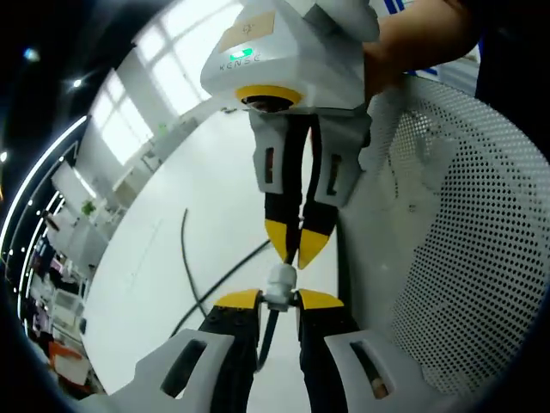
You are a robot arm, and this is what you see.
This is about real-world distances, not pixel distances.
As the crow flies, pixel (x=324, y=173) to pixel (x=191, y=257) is 37.2cm.
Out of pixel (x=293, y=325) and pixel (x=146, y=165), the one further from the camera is pixel (x=146, y=165).
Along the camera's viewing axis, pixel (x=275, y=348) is 19.3cm out.
